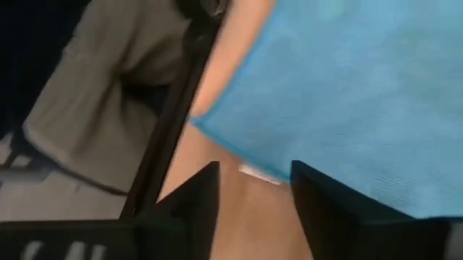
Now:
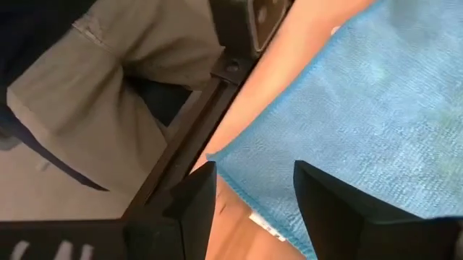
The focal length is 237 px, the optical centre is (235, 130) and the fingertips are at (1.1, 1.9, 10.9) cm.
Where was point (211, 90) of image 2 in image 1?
[187, 66]
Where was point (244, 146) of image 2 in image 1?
[225, 107]
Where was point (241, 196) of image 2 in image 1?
[231, 150]
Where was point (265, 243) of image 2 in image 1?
[259, 191]
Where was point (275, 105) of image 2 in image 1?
[244, 64]
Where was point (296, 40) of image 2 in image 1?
out of view
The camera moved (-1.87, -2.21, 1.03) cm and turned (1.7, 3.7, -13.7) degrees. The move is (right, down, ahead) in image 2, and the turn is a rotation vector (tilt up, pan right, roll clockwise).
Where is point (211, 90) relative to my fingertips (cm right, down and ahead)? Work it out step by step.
Match in image 1: (187, 66)
Lens distortion: small
Corrected for the turn = (187, 66) rotated by (-1.7, -3.7, 13.7) degrees = (187, 61)
Disparity in y = 61 - 90 = -29 px
Pixels from centre = 61 - 130 = -69 px
Depth = (focal length * move down - pixels from centre * move ahead) / disparity = (237 * (-2.21) - (-69) * 1.03) / (-29) = (-523.77 - (-71.07)) / (-29) = -452.7 / (-29) = 15.6 cm
Right of the camera = (x - centre x) * depth / focal length = (211 - 235) * 15.6 / 237 = -1.6 cm
Down from the camera = (y - centre y) * depth / focal length = (90 - 130) * 15.6 / 237 = -2.6 cm
From the fingertips = (right, down, depth) - fingertips = (-1.6, -2.6, 15.6) - (1.1, 1.9, 10.9) = (-2.7, -4.5, 4.7) cm
Would closing now pinch that exact spot? no
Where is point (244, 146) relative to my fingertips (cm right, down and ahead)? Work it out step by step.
Match in image 1: (225, 107)
Lens distortion: small
Corrected for the turn = (225, 107) rotated by (-1.7, -3.7, 13.7) degrees = (215, 110)
Disparity in y = 110 - 146 = -36 px
Pixels from centre = 110 - 130 = -20 px
Depth = (focal length * move down - pixels from centre * move ahead) / disparity = (237 * (-2.21) - (-20) * 1.03) / (-36) = (-523.77 - (-20.6)) / (-36) = -503.17 / (-36) = 14.0 cm
Right of the camera = (x - centre x) * depth / focal length = (244 - 235) * 14.0 / 237 = 0.5 cm
Down from the camera = (y - centre y) * depth / focal length = (146 - 130) * 14.0 / 237 = 0.9 cm
From the fingertips = (right, down, depth) - fingertips = (0.5, 0.9, 14.0) - (1.1, 1.9, 10.9) = (-0.6, -1.0, 3.1) cm
Would closing now pinch that exact spot? no
